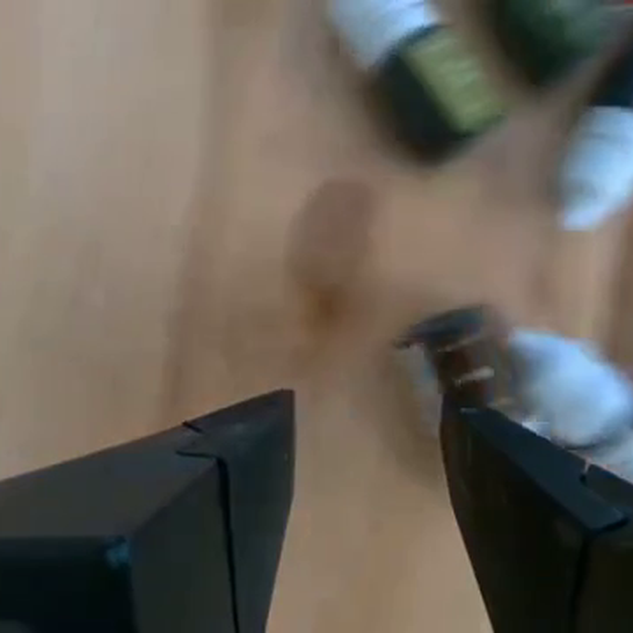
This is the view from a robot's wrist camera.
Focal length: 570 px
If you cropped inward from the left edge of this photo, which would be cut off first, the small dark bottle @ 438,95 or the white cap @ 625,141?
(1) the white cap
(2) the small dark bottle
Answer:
(2)
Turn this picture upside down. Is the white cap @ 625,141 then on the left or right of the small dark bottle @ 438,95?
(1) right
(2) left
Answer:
(2)
